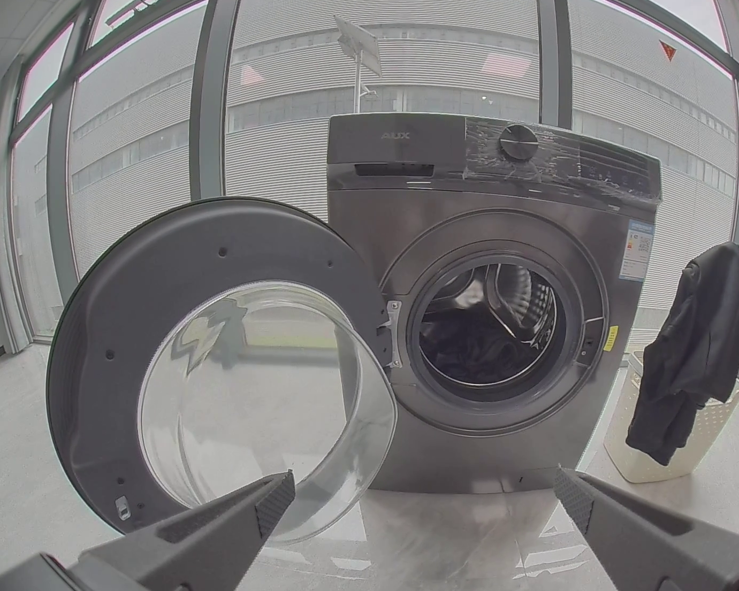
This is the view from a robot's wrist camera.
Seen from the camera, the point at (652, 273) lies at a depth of 100 cm.
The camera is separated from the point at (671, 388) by 22 cm.
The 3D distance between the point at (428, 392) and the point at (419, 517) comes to 35 cm.
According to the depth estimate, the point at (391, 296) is 48 cm from the camera.
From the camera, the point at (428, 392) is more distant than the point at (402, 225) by 8 cm.
